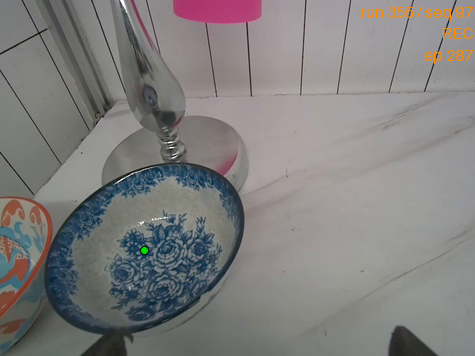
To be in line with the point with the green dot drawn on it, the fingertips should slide 0.074 meters left.
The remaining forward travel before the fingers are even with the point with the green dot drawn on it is 0.101 meters.
